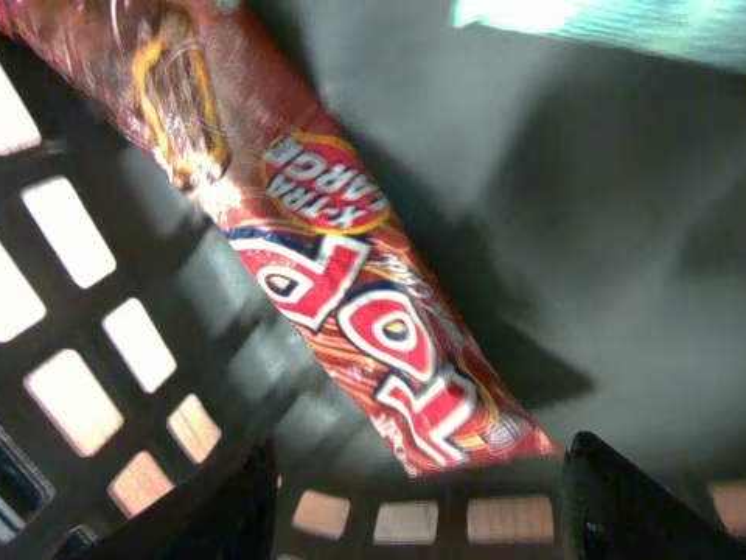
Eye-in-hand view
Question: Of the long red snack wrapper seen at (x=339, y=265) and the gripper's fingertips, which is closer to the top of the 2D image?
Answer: the long red snack wrapper seen at (x=339, y=265)

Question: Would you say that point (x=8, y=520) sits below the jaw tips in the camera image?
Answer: yes

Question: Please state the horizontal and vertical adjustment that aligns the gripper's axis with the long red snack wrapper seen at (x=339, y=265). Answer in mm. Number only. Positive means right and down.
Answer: -18, -21

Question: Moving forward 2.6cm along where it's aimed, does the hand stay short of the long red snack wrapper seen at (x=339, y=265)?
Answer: yes

